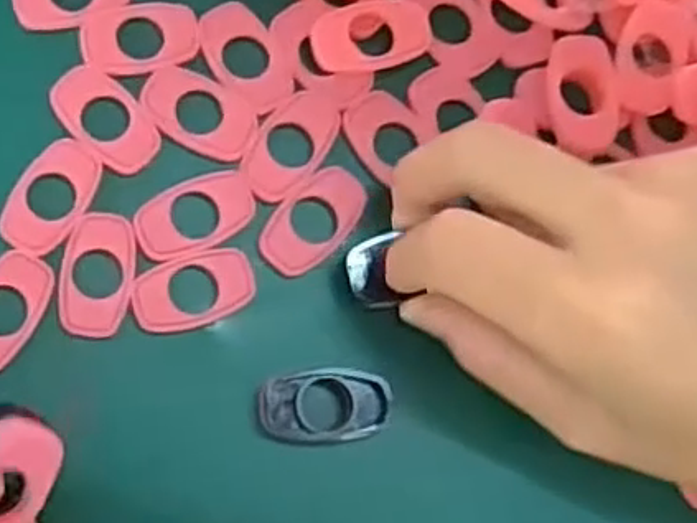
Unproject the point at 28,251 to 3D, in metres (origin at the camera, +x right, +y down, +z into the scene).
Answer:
(-0.083, -0.003, 0.246)

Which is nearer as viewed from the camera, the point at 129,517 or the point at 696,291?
the point at 696,291

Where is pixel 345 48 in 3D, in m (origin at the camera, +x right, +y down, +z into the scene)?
(-0.002, -0.059, 0.272)

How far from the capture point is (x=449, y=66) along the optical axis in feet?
0.928

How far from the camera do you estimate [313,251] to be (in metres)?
0.264

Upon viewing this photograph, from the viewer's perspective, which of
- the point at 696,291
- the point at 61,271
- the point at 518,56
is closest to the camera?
the point at 696,291

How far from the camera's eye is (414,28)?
10.95 inches

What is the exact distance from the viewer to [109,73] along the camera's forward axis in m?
0.259

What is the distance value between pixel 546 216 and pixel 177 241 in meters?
0.094

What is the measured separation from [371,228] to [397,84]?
4.3 centimetres

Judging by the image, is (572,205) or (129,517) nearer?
(572,205)

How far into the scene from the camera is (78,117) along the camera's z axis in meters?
0.255

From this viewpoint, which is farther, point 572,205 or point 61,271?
point 61,271

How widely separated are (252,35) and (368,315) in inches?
3.30

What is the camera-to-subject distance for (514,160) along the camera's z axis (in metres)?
0.226

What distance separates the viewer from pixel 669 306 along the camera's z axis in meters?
0.204

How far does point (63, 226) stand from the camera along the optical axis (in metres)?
0.250

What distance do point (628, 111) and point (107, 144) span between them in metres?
0.145

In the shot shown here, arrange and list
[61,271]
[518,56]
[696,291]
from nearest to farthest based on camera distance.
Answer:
[696,291], [61,271], [518,56]

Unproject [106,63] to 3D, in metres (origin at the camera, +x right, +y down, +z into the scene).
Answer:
(-0.066, -0.054, 0.259)

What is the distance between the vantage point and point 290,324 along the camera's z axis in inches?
10.72

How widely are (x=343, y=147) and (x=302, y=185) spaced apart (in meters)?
0.018

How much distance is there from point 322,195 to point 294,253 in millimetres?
18
